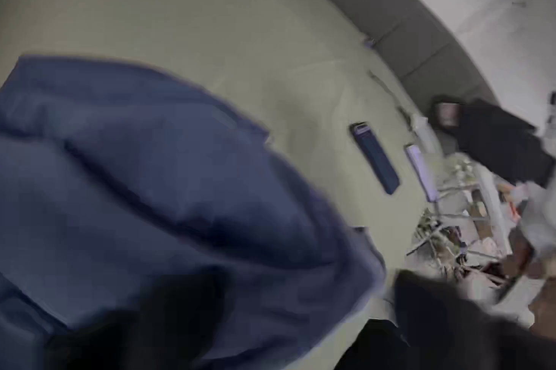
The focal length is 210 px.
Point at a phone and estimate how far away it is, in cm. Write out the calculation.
Position in the image: (361, 132)
Endpoints: (356, 123), (395, 189)
Apparent span = √((395 − 356)² + (189 − 123)²) = 77 px
Actual span ≈ 13.9 cm
Depth = focal length × actual span ÷ apparent span = 210 × 13.9 ÷ 77 = 37.9 cm
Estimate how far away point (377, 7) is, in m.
0.591
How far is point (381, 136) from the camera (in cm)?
41.7
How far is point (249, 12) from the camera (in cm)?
32.0
